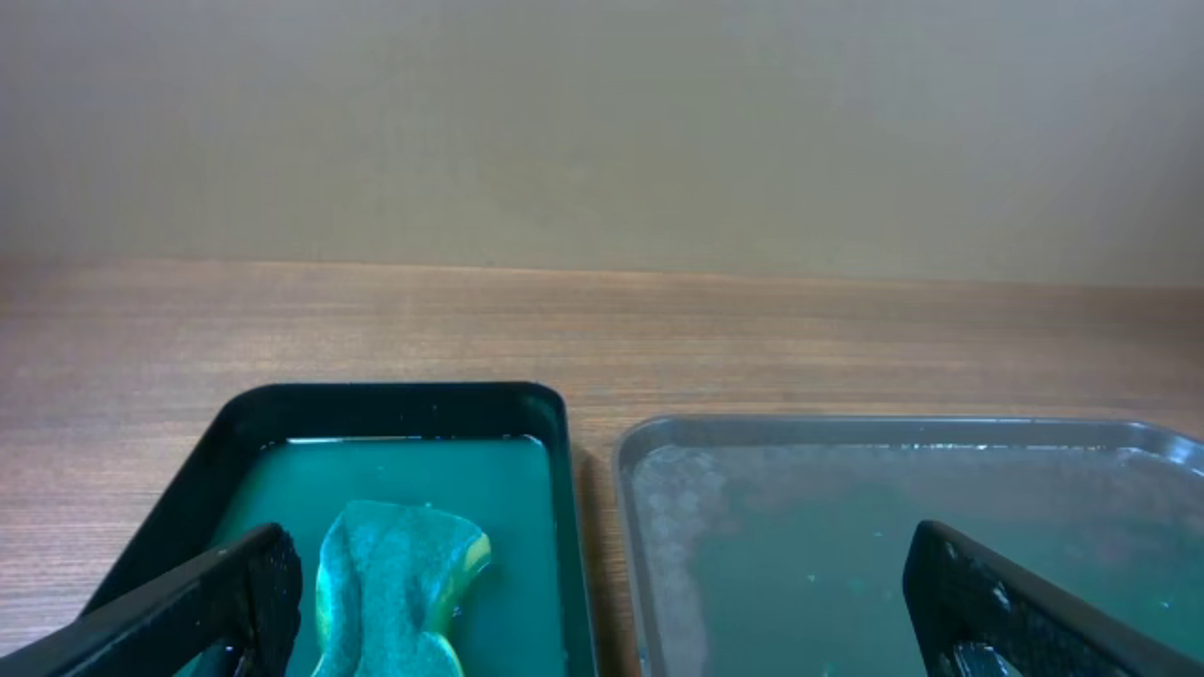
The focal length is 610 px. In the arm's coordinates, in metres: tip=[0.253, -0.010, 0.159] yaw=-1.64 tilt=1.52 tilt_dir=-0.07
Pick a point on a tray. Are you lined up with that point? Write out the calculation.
Tray: at (407, 399)
Spot straight below the gripper: below the image
Offset right in the image ~ -0.104 m
Offset up in the image ~ 0.225 m
Image right, in the arm's axes = (cos(yaw), sin(yaw)) = (cos(-1.64), sin(-1.64)) = (-0.069, -0.998)
Image up, in the arm's axes = (-sin(yaw), cos(yaw)) = (0.998, -0.069)
Move = offset right * image right + offset up * image up = -0.104 * (-0.069, -0.998) + 0.225 * (0.998, -0.069) = (0.232, 0.088) m
Goal = tip + move = (0.253, -0.010) + (0.232, 0.088) = (0.485, 0.078) m
Length of the move = sqrt(0.232**2 + 0.088**2) = 0.248 m
Lined up (within 0.02 m)? 0.248 >= 0.02, so no
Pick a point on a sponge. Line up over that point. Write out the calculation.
Sponge: at (394, 576)
Spot straight below the gripper: below the image
Offset right in the image ~ -0.075 m
Offset up in the image ~ 0.105 m
Image right, in the arm's axes = (cos(yaw), sin(yaw)) = (cos(-1.64), sin(-1.64)) = (-0.069, -0.998)
Image up, in the arm's axes = (-sin(yaw), cos(yaw)) = (0.998, -0.069)
Move = offset right * image right + offset up * image up = -0.075 * (-0.069, -0.998) + 0.105 * (0.998, -0.069) = (0.110, 0.068) m
Goal = tip + move = (0.253, -0.010) + (0.110, 0.068) = (0.363, 0.058) m
Length of the move = sqrt(0.110**2 + 0.068**2) = 0.129 m
Lined up already (within 0.02 m)? 0.129 >= 0.02, so no
